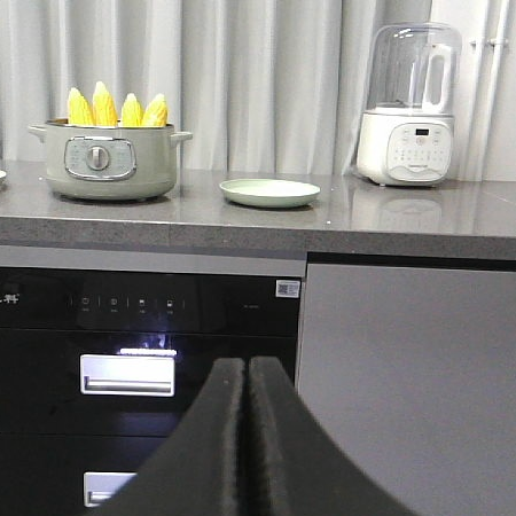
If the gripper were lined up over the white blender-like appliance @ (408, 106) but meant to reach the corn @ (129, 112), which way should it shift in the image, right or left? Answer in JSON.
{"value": "left"}

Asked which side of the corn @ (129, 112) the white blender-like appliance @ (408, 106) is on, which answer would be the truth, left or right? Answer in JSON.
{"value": "right"}

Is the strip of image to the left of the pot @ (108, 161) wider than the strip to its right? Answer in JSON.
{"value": "no"}

